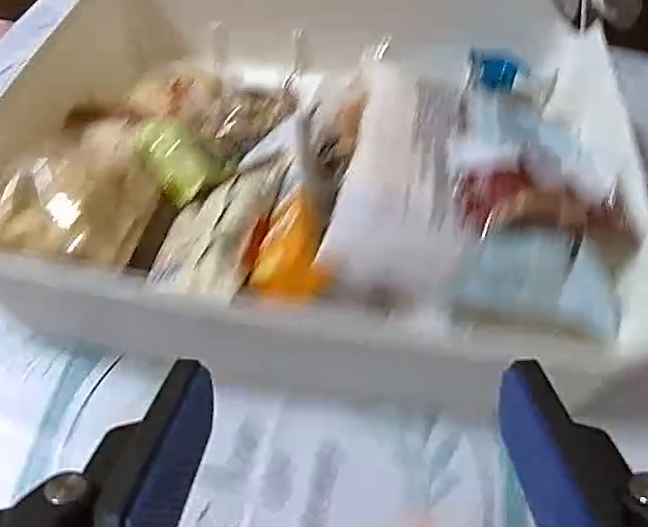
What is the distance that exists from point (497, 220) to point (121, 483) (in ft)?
0.574

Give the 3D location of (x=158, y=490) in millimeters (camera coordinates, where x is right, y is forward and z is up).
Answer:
(-26, 86, -36)

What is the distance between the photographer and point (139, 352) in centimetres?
26.3

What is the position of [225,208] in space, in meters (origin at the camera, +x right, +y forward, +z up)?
(-0.042, 0.252, 0.023)

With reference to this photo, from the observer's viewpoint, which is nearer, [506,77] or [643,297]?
[643,297]

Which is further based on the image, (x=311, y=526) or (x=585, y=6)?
(x=585, y=6)

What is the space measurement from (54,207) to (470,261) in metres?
0.178

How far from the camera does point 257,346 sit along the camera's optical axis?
0.224 m

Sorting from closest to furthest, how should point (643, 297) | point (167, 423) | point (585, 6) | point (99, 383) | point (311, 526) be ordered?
point (167, 423) → point (643, 297) → point (311, 526) → point (99, 383) → point (585, 6)

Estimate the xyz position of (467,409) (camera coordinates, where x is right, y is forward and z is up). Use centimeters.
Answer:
(6.2, 25.3, -6.5)

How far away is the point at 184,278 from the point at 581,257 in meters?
0.158

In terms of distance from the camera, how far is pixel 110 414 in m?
0.265

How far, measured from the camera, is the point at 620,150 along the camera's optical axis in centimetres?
24.9

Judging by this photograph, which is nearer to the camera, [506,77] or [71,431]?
[71,431]

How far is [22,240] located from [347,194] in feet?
0.486

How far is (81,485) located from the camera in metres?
0.079

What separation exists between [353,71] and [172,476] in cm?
34.2

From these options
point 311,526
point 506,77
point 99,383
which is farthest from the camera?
point 506,77

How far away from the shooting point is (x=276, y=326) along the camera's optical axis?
20.2cm

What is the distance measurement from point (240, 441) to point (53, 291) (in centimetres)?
10.5

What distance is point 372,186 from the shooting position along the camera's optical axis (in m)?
0.229

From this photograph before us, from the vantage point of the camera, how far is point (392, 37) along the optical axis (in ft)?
1.190

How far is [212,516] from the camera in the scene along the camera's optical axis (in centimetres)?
24.0
